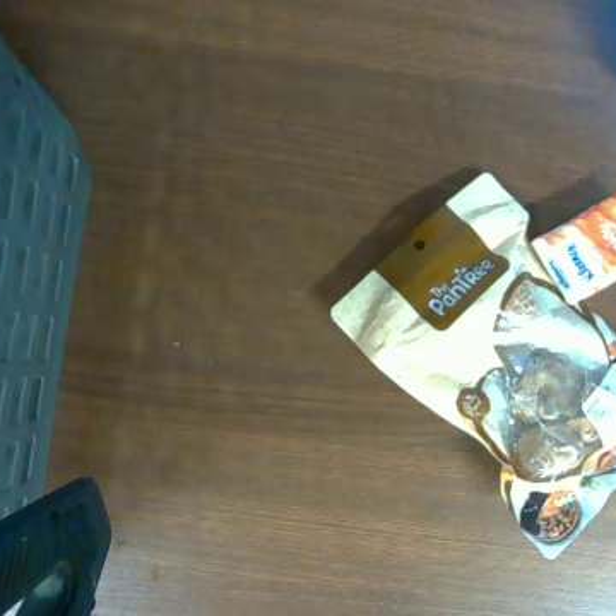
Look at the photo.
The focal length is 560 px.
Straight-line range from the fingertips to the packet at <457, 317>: 27.5 cm.
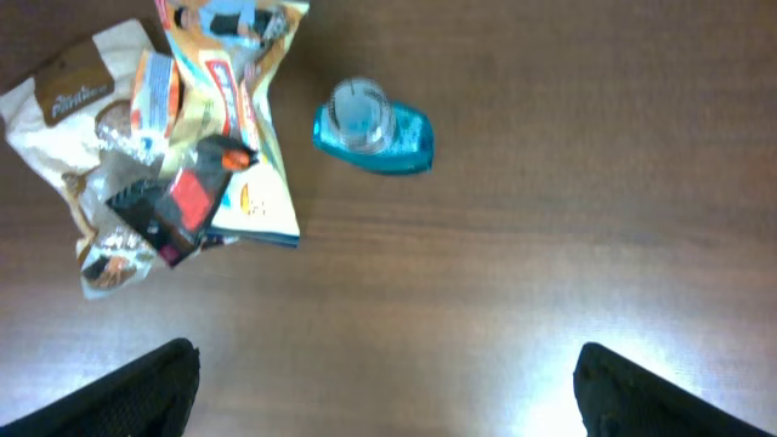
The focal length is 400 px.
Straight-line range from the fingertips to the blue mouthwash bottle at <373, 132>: 12.1 cm.
